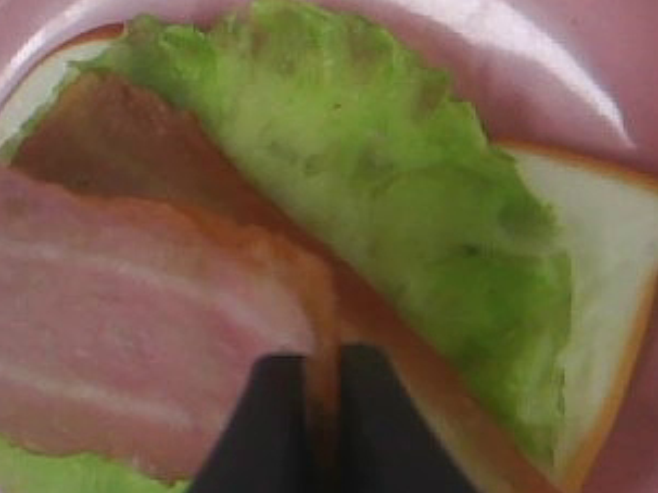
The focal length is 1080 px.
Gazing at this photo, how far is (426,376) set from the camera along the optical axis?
179 mm

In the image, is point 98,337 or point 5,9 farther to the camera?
point 5,9

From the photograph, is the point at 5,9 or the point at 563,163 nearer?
the point at 563,163

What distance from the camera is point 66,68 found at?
0.674 feet

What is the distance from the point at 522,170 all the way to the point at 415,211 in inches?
0.77

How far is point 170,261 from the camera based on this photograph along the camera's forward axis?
162 millimetres

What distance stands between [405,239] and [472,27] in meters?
0.046

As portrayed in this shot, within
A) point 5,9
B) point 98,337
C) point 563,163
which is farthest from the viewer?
point 5,9

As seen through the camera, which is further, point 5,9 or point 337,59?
point 5,9

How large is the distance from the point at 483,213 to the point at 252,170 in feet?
0.139

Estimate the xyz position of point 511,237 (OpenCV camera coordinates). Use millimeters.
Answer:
(31, -2, 185)

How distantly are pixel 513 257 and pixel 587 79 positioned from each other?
0.127 ft

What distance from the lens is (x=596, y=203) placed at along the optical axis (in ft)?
0.610

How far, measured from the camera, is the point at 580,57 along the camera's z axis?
197 mm

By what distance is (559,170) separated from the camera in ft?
0.614

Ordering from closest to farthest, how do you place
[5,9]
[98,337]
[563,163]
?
[98,337] < [563,163] < [5,9]

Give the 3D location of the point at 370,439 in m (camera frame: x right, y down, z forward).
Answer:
(0.004, 0.017, 0.098)

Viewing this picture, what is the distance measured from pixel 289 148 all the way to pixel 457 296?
0.131ft

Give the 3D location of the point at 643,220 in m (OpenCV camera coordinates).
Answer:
(0.053, -0.005, 0.185)

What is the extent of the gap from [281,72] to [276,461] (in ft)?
0.369

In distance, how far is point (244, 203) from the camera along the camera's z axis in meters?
0.188

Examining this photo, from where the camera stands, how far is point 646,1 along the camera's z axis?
0.592 ft

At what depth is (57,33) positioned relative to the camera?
0.219m
